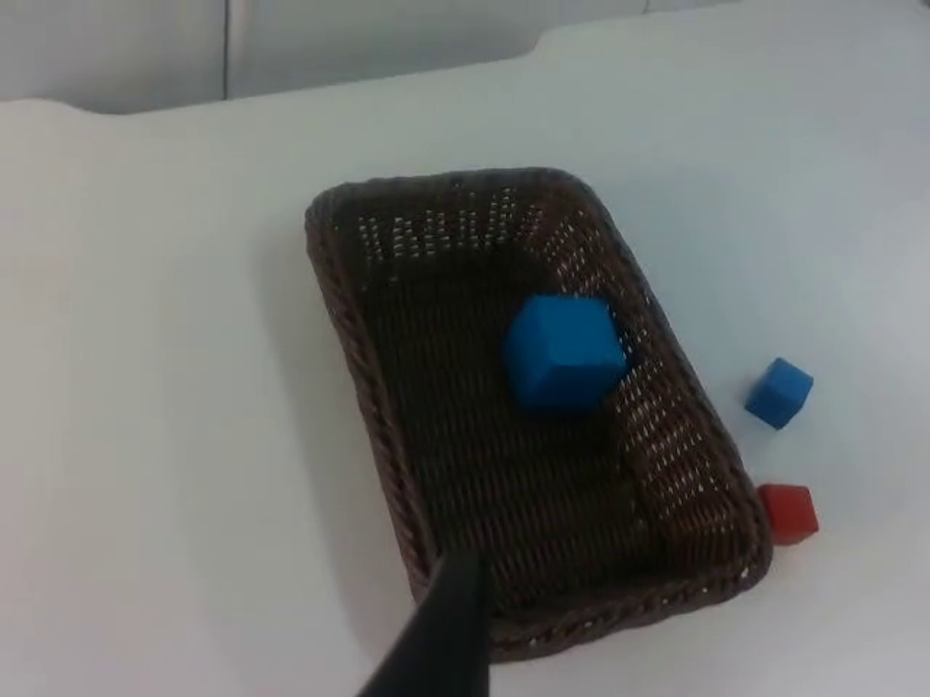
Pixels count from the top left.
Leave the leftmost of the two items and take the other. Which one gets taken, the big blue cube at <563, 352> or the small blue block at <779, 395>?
The small blue block
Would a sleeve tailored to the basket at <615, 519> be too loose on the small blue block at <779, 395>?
Yes
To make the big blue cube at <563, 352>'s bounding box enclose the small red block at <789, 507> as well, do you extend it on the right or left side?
Right
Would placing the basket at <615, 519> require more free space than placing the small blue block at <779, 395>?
Yes
